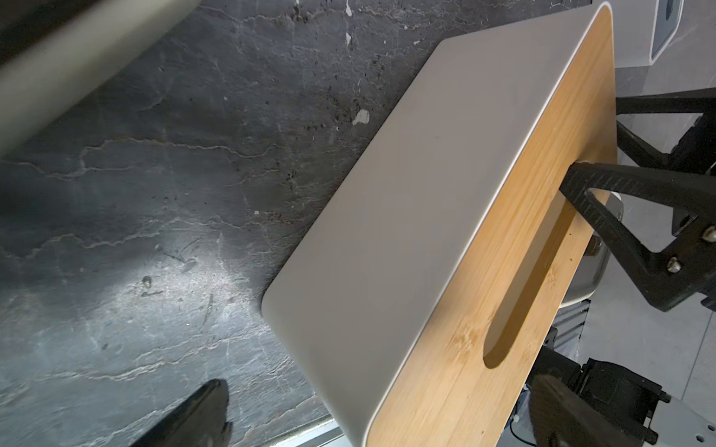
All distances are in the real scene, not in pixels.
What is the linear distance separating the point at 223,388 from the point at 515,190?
12.4cm

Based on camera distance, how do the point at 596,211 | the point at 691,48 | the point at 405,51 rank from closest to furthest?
the point at 596,211, the point at 405,51, the point at 691,48

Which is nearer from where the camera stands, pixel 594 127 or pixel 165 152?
pixel 165 152

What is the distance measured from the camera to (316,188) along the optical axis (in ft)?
0.578

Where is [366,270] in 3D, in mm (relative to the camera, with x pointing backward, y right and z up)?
(-135, 4, -19)

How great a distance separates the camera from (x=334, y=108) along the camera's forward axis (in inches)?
6.74

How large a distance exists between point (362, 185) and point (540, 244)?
99 mm

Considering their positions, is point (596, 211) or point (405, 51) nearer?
point (596, 211)

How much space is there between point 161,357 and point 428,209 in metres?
0.135

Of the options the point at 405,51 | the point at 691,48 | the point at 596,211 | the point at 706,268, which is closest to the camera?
the point at 706,268

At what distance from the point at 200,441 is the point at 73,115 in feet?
0.353

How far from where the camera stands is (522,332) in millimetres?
158

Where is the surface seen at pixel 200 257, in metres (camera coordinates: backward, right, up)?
(-0.149, -0.071, -0.014)

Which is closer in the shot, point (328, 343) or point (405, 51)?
point (328, 343)

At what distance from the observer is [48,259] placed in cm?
11.9

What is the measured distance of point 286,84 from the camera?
0.154 metres

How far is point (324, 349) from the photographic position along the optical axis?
12.6 cm

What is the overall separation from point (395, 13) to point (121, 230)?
0.171m

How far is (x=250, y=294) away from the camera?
16.8 centimetres

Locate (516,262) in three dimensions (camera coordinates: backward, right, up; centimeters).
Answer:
(-13.7, 7.3, -1.7)

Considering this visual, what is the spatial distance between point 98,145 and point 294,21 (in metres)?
0.094

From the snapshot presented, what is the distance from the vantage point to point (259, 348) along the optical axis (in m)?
0.178

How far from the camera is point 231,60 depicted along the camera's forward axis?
0.138m
